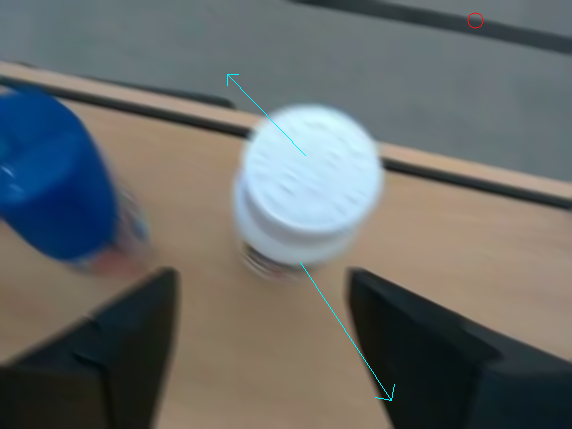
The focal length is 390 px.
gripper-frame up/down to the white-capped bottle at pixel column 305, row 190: up 2.0 centimeters
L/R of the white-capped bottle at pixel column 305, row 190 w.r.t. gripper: right
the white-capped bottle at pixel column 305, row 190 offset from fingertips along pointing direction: 2.3 centimeters
